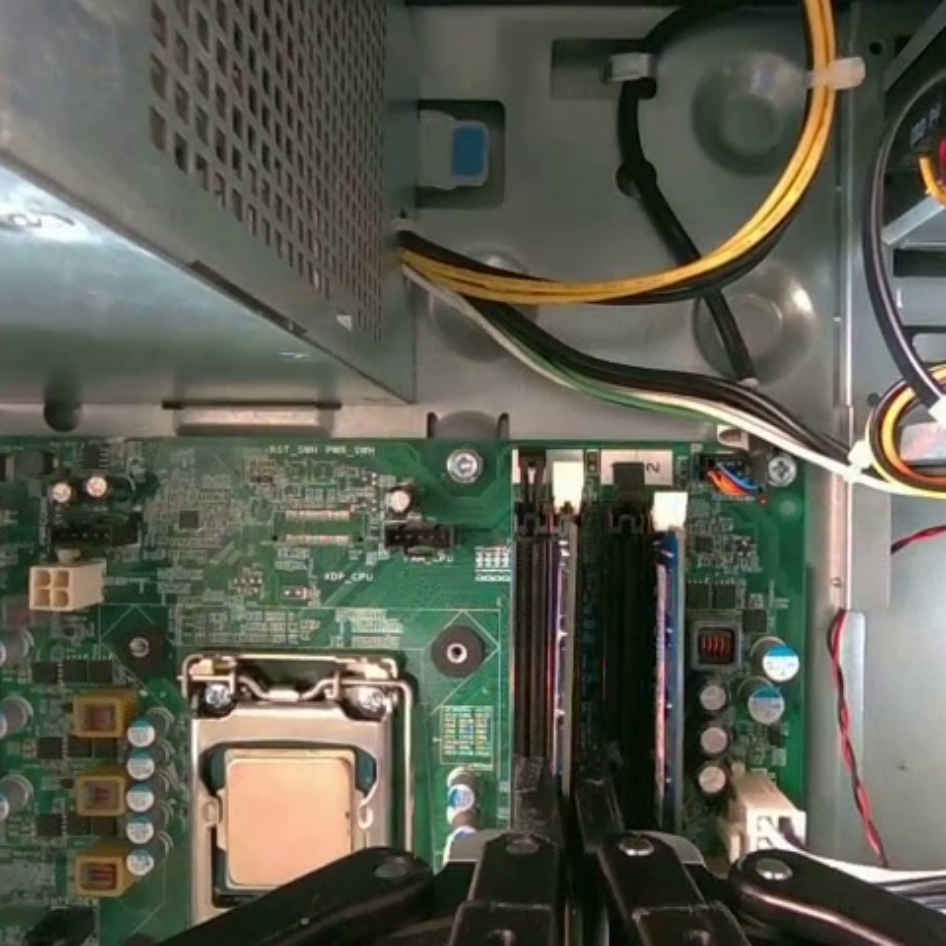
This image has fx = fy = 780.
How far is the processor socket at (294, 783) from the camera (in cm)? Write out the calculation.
Actual span ≈ 5.0 cm
Edges: (192, 788), (411, 779)
Apparent span = sqrt((411 - 192)^2 + (788 - 779)^2) = 219 px
Depth = focal length * actual span / apparent span = 780 * 5.0 / 219 = 17.8 cm
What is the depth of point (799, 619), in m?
0.179
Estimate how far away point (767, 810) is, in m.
0.158
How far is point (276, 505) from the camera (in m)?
0.183
